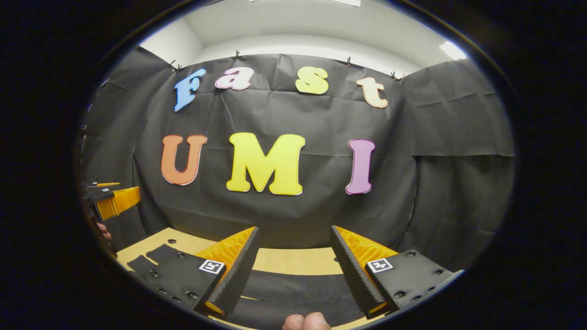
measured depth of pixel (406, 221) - 73.4 cm.
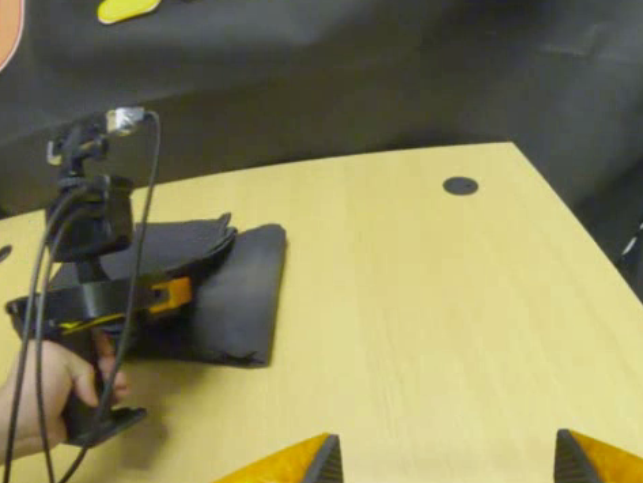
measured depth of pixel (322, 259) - 55.2 cm.
